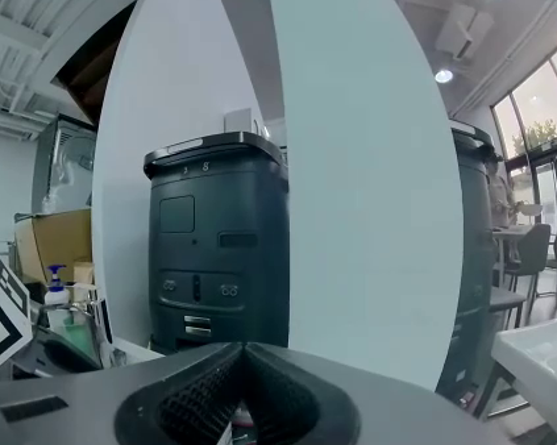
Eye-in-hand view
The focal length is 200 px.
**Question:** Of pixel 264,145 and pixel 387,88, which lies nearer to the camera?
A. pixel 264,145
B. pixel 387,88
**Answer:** B

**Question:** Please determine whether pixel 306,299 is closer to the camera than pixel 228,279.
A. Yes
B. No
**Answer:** A

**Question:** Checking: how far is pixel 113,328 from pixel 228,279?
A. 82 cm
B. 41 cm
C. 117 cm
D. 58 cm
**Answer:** D

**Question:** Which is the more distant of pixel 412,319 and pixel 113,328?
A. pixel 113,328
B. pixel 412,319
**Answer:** A

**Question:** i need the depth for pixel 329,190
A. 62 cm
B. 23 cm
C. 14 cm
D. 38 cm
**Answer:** B

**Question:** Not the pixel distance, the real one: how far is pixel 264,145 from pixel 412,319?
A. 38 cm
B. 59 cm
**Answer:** B

